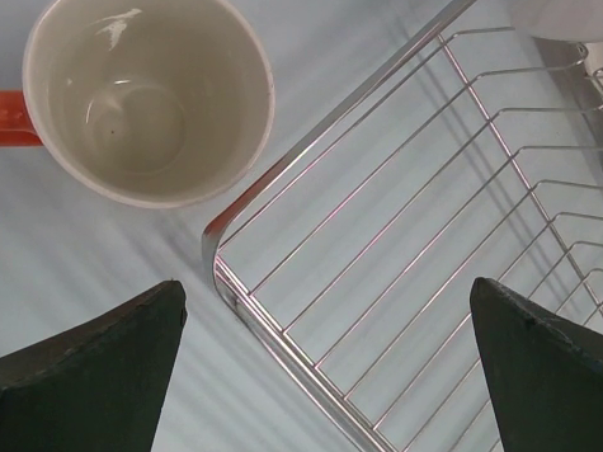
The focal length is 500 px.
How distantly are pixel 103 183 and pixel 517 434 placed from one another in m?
0.147

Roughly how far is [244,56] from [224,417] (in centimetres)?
20.2

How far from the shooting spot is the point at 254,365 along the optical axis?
0.963 feet

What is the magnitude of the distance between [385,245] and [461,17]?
17.3cm

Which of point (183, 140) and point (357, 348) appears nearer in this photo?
point (183, 140)

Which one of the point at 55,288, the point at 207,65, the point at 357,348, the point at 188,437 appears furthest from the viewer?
the point at 357,348

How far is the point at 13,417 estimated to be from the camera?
74mm

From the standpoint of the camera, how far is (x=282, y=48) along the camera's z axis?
0.296 metres

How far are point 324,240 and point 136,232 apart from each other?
110 mm

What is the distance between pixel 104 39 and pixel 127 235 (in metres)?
0.104

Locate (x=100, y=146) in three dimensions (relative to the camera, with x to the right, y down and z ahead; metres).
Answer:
(-0.100, -0.040, 0.254)

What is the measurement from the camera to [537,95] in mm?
377

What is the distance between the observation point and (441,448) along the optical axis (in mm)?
352

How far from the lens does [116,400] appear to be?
106mm

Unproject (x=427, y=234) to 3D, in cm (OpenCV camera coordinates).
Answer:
(8.8, 0.6, 34.1)

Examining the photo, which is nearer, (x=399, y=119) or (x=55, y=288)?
(x=55, y=288)

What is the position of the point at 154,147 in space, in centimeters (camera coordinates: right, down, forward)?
(-7.6, -4.0, 26.3)

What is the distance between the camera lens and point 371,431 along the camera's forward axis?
32.5 centimetres

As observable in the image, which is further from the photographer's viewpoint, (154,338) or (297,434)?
(297,434)

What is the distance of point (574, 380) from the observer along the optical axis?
0.083 meters

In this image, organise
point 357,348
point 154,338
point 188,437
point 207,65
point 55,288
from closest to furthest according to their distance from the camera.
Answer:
point 154,338, point 207,65, point 55,288, point 188,437, point 357,348

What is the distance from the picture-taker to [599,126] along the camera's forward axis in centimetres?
40.6

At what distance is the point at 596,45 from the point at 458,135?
0.400 ft
